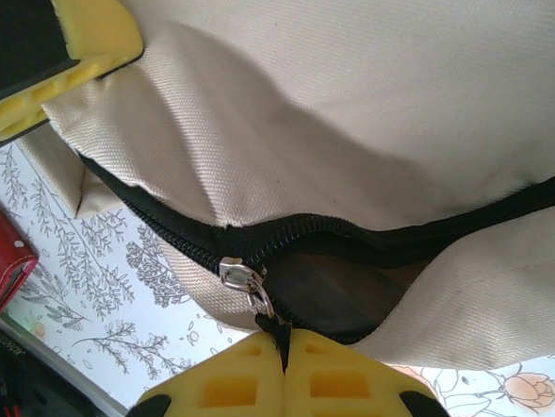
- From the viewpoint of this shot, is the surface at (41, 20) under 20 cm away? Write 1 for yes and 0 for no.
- 1
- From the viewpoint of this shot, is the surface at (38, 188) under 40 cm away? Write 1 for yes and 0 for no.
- 1
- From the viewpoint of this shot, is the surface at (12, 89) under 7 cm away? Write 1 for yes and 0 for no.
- 0
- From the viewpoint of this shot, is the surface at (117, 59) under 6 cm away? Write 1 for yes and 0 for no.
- 0
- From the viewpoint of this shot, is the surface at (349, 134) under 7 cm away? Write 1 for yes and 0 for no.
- 0
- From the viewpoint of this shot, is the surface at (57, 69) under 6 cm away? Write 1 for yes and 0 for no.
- 0
